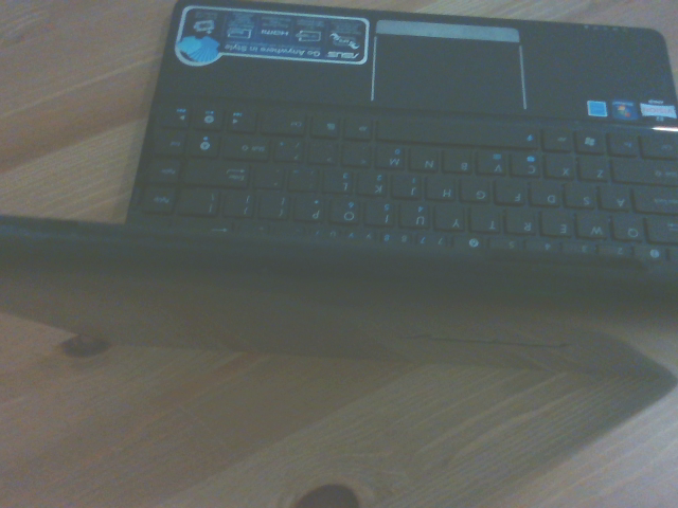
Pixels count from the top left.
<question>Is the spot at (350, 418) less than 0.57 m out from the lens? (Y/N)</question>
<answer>Y</answer>
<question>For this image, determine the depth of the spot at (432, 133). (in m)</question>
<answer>~0.358 m</answer>
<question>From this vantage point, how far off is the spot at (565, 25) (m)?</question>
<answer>~0.391 m</answer>
